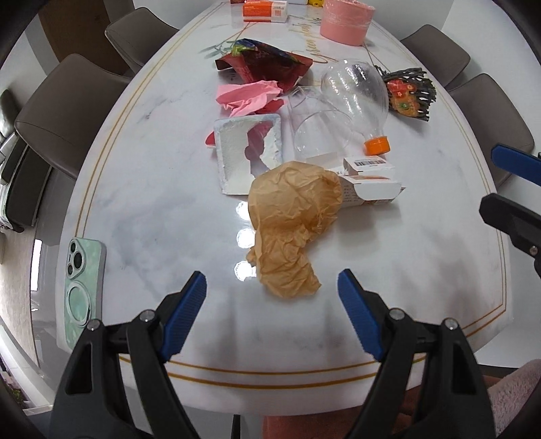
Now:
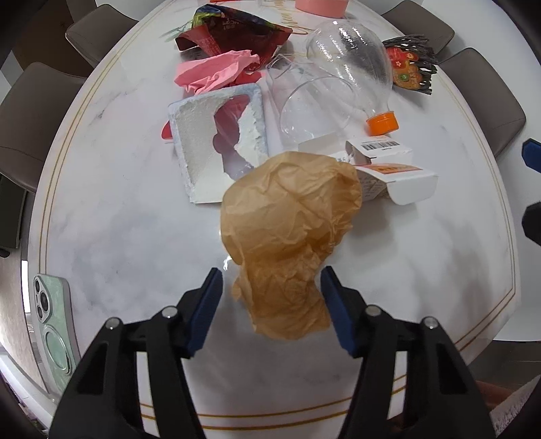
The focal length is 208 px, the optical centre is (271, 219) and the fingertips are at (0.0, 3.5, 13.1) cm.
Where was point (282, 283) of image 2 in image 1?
[282, 244]
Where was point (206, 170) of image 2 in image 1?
[237, 171]
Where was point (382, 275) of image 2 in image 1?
[365, 265]
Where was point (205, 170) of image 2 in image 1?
[237, 171]
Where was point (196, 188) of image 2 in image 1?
[229, 183]
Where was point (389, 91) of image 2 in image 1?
[385, 119]
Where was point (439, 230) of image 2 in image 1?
[422, 237]
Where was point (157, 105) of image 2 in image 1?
[198, 115]
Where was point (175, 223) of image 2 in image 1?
[209, 207]
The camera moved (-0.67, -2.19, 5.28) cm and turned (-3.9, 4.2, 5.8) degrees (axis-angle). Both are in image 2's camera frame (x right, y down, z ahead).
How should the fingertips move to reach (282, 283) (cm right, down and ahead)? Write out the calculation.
Same point in image 1: (282, 244)
Lens distortion: small
Corrected for the turn = (282, 244) rotated by (3.9, -4.2, -5.8) degrees = (268, 229)
Disparity in y = 229 - 283 = -54 px
Pixels from centre = 229 - 219 = 10 px
Depth = (focal length * move down - pixels from centre * move ahead) / disparity = (208 * (-2.19) - 10 * 5.28) / (-54) = (-455.52 - 52.8) / (-54) = -508.32 / (-54) = 9.4 cm
Right of the camera = (x - centre x) * depth / focal length = (282 - 271) * 9.4 / 208 = 0.5 cm
Down from the camera = (y - centre y) * depth / focal length = (283 - 219) * 9.4 / 208 = 2.9 cm
From the fingertips = (right, down, depth) - fingertips = (0.5, 2.9, 9.4) - (0.0, 3.5, 13.1) = (0.5, -0.6, -3.7) cm
Between the fingers? maybe
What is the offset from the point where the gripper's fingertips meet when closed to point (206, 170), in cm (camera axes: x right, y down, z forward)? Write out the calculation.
Same point in image 1: (237, 171)
Lens distortion: small
Corrected for the turn = (237, 171) rotated by (3.9, -4.2, -5.8) degrees = (215, 160)
Disparity in y = 160 - 170 = -10 px
Pixels from centre = 160 - 219 = -59 px
Depth = (focal length * move down - pixels from centre * move ahead) / disparity = (208 * (-2.19) - (-59) * 5.28) / (-10) = (-455.52 - (-311.52)) / (-10) = -144 / (-10) = 14.4 cm
Right of the camera ~ -4.8 cm
Down from the camera ~ -3.6 cm
From the fingertips = (right, down, depth) - fingertips = (-4.8, -3.6, 14.4) - (0.0, 3.5, 13.1) = (-4.8, -7.1, 1.3) cm
Between the fingers? no
